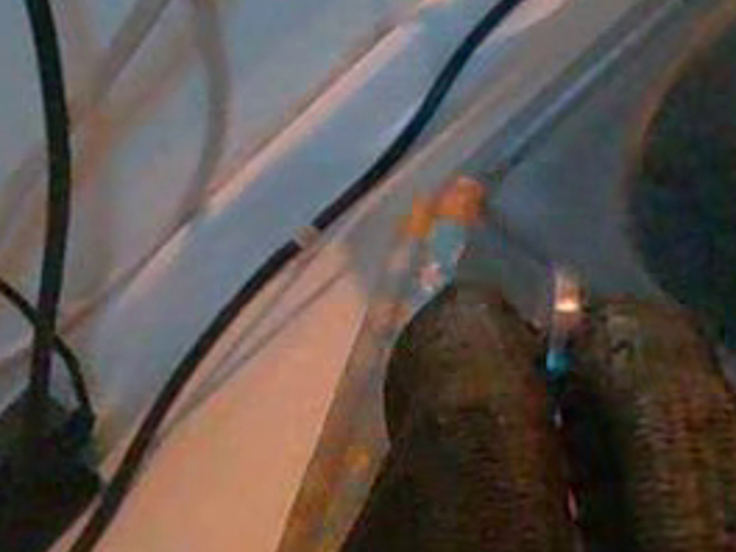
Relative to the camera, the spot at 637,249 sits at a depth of 29.8 cm.
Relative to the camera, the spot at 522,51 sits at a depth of 42.8 cm.
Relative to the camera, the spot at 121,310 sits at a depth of 44.6 cm.
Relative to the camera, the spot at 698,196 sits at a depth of 33.5 cm.
